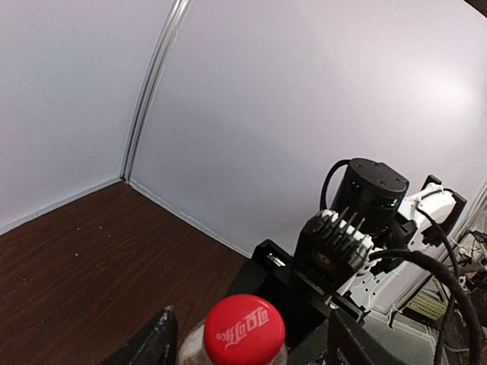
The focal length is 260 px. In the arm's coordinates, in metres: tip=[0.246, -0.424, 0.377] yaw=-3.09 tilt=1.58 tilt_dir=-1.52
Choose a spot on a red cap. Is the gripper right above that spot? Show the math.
Red cap: pixel (244, 326)
Spot straight below the gripper: (252, 322)
Gap right in the image ≈ -0.008 m
Gap up in the image ≈ -0.011 m
Image right, in the arm's axes = (cos(yaw), sin(yaw)) = (cos(-3.09), sin(-3.09)) = (-0.999, -0.052)
Image up, in the arm's axes = (-sin(yaw), cos(yaw)) = (0.052, -0.999)
Move = gap right × image right + gap up × image up = -0.008 × (-0.999, -0.052) + (-0.011) × (0.052, -0.999) = (0.007, 0.011) m
Goal = tip + move = (0.246, -0.424) + (0.007, 0.011) = (0.253, -0.413) m
Distance to move = √(0.007² + 0.011²) = 0.013 m
Lined up (within 0.02 m)? 0.013 < 0.02, so yes
